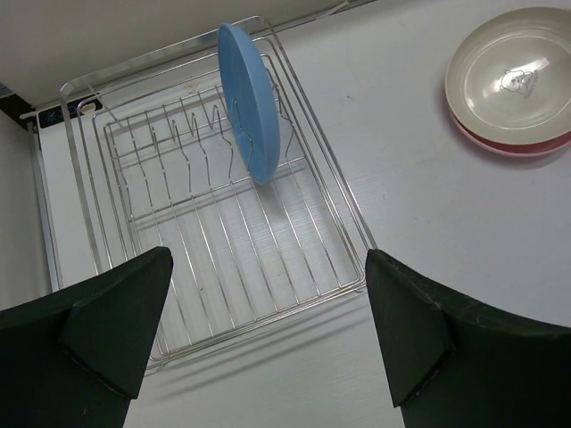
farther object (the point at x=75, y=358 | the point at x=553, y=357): The point at x=75, y=358.
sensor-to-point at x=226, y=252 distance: 19.9 inches.
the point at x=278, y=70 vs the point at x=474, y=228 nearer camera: The point at x=474, y=228.
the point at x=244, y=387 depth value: 17.9 inches.
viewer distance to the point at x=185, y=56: 24.0 inches.
